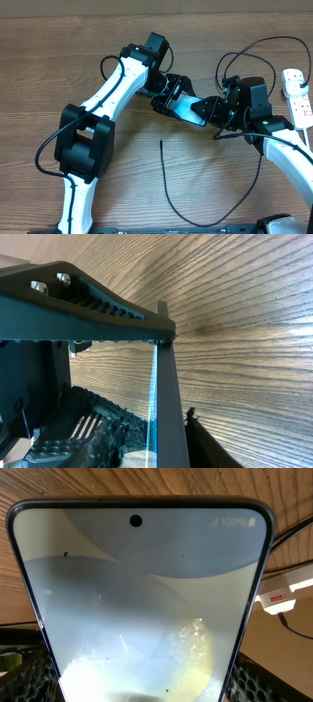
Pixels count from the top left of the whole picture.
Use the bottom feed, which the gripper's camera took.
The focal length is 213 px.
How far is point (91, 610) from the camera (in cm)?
7.5
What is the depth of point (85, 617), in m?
0.077
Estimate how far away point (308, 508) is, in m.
0.190
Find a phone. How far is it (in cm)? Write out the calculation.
Position in the image: (139, 598)
Edges: (30, 600), (254, 600)
Apparent span = 254 − 30 = 224 px
True span ≈ 7.6 cm
Distance = focal length × true span / apparent span = 213 × 7.6 / 224 = 7.2 cm
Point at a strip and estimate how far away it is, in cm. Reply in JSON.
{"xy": [292, 588], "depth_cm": 36.3}
